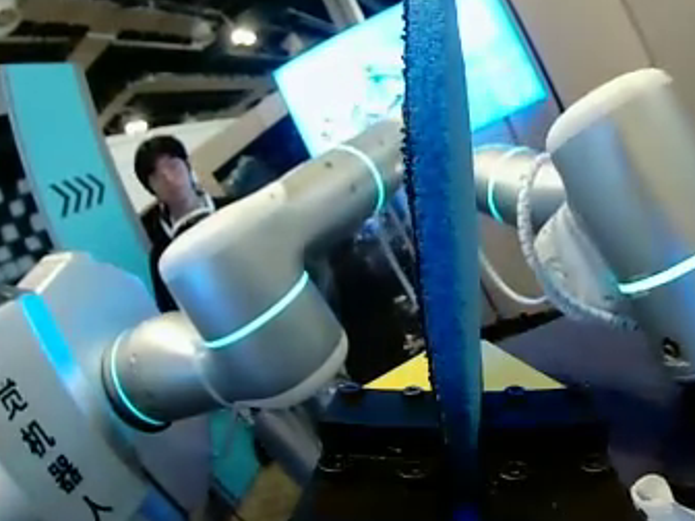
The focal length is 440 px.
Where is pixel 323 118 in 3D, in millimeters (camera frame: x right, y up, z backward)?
(-119, 604, -1828)

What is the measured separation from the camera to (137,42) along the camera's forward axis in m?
4.71

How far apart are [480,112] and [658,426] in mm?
1511

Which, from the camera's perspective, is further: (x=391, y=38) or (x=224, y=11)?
(x=224, y=11)

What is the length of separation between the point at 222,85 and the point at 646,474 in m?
6.59

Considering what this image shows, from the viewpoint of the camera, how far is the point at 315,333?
0.39 metres

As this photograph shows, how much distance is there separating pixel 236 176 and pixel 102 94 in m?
4.13

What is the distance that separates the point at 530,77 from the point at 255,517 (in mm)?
2653

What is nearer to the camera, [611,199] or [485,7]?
[611,199]

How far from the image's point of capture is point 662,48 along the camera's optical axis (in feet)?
5.11

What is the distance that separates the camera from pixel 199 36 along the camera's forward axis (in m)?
5.16

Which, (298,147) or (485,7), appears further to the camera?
(298,147)

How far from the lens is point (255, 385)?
0.37 metres

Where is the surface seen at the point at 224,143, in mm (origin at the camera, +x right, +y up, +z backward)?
(-802, 691, -2617)

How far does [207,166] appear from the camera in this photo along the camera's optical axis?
273.9 cm

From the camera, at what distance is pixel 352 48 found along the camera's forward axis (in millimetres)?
1707

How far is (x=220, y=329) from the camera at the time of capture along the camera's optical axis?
0.36m
